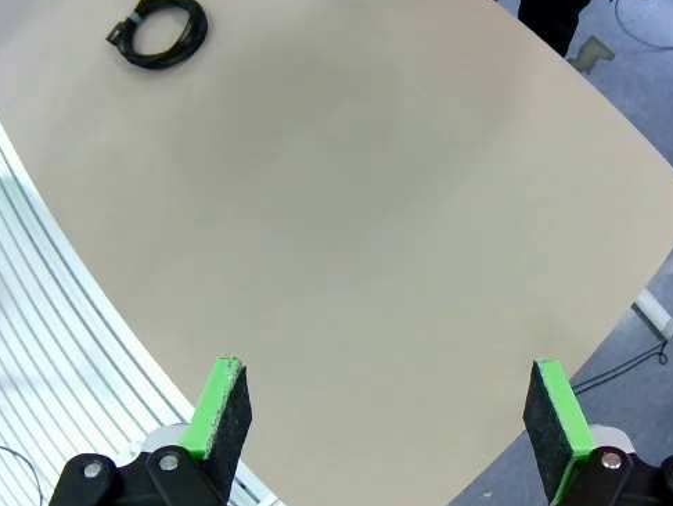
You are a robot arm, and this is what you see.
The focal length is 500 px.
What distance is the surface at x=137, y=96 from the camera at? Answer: 0.579 m
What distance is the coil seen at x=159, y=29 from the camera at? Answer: 0.595 m
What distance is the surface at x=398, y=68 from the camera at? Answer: 0.562 m
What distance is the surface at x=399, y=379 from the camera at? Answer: 0.503 m
